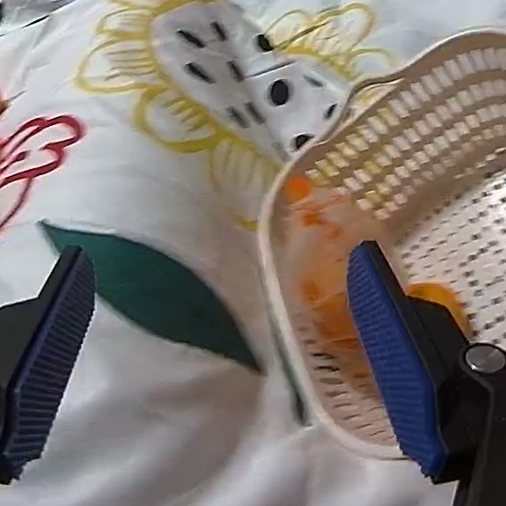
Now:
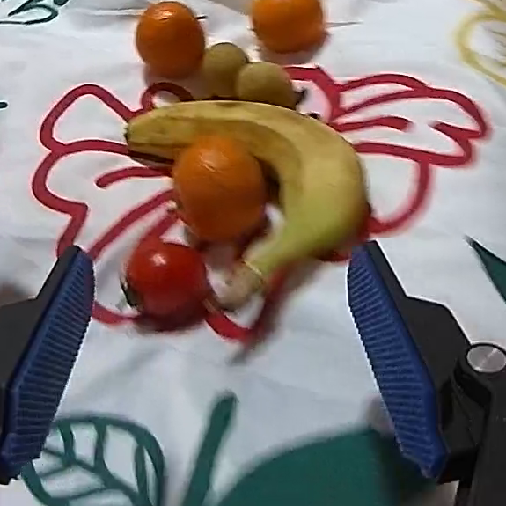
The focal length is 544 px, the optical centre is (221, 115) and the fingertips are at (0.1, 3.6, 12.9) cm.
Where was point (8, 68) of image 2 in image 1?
out of view
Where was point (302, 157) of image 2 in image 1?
out of view
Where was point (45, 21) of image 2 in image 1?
out of view
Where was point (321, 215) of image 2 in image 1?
out of view
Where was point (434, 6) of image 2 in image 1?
[70, 53]
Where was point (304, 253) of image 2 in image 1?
out of view
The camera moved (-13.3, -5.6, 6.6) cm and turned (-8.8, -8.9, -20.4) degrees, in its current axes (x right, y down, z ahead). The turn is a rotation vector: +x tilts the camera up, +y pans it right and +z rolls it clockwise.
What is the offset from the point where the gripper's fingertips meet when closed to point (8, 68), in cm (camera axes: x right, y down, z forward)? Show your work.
Same point in image 1: out of view, so can't triangulate
Estimated depth ≈ 28.6 cm
Right of the camera ≈ -11.9 cm
Down from the camera ≈ -2.6 cm
From the fingertips = (right, down, depth) − fingertips = (-11.9, -2.6, 28.6) − (0.1, 3.6, 12.9) = (-12.0, -6.2, 15.7) cm
Between the fingers? no
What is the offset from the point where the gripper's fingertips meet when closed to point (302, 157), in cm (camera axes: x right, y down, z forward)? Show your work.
Same point in image 1: out of view, so can't triangulate
Estimated depth ≈ 20.0 cm
Right of the camera = (x − centre x) × depth ÷ focal length = (302 − 221) × 20.0 ÷ 544 = 3.0 cm
Down from the camera = (y − centre y) × depth ÷ focal length = (157 − 115) × 20.0 ÷ 544 = 1.5 cm
From the fingertips = (right, down, depth) − fingertips = (3.0, 1.5, 20.0) − (0.1, 3.6, 12.9) = (2.9, -2.1, 7.1) cm
Between the fingers? no
